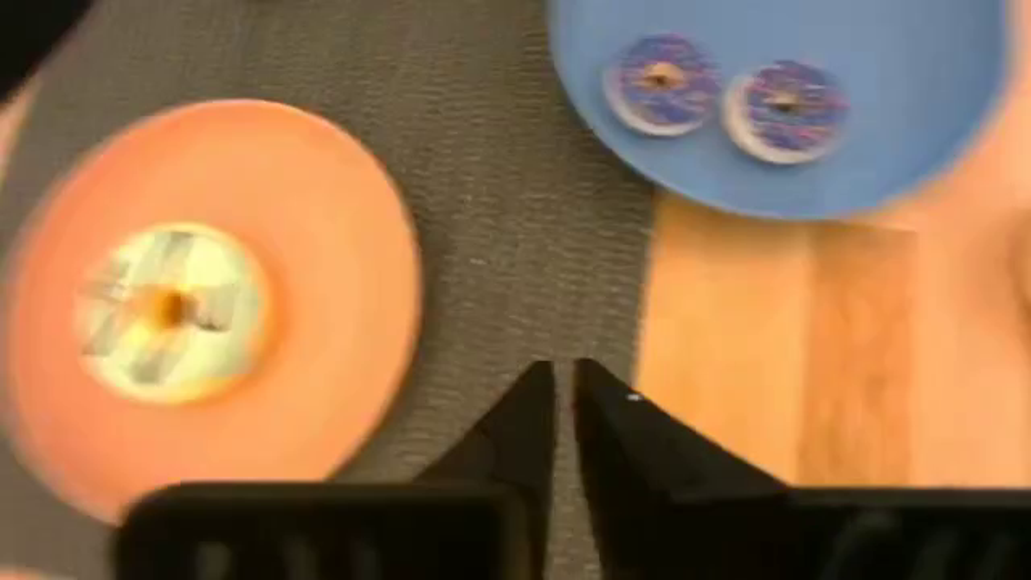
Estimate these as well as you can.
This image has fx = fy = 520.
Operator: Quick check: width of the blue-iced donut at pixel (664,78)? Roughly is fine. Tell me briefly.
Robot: To grasp the blue-iced donut at pixel (664,78), the gripper must open about 5 centimeters.
